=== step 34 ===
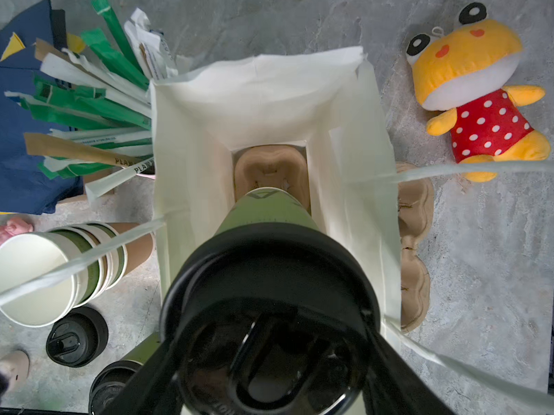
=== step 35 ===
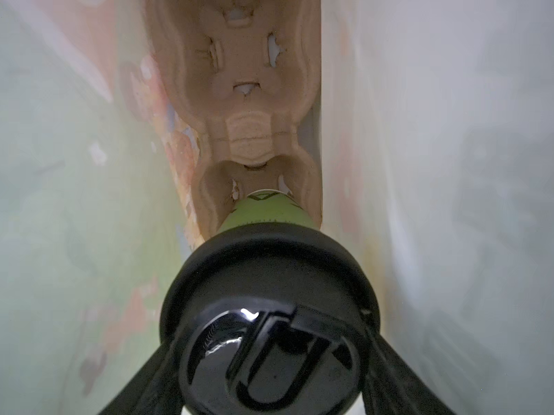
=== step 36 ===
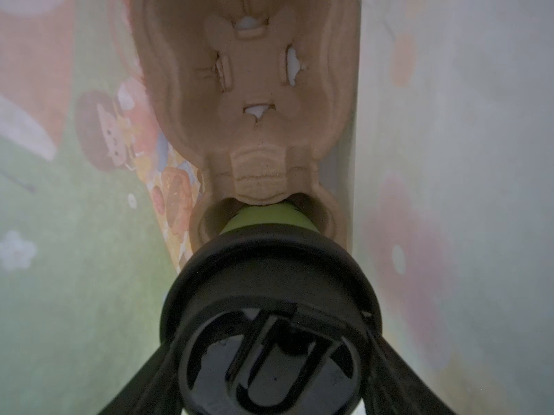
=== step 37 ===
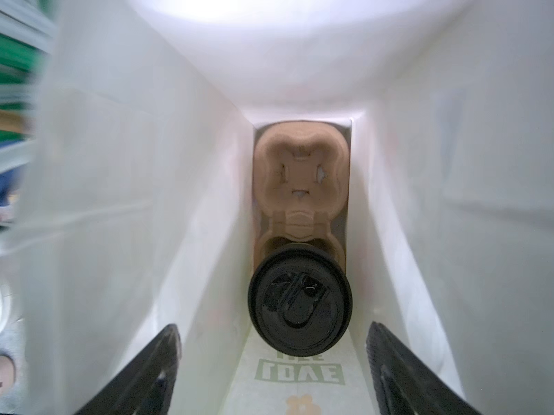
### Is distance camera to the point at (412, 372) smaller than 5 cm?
no

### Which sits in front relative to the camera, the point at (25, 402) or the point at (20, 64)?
the point at (25, 402)

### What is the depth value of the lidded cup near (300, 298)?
18.5 cm

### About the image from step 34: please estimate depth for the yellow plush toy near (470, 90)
30.0 cm

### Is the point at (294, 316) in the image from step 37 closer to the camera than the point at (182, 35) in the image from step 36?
no

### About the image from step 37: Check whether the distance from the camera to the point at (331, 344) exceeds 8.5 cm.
yes

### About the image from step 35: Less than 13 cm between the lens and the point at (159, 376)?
yes

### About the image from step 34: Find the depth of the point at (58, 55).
16.8 cm

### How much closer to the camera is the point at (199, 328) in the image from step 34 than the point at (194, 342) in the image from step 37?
8.6 cm

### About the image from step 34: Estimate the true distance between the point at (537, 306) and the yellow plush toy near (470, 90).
33.9 cm

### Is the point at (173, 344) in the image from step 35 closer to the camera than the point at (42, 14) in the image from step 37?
yes

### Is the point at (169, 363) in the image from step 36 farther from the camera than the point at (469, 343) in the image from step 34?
no

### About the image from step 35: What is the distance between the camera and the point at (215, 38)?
15.3 cm

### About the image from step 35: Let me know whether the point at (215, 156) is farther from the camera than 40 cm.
no

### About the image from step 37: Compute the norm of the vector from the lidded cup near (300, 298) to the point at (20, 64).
24.7 cm

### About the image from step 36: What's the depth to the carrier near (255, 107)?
11.5 cm

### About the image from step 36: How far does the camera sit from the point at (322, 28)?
9.7 cm

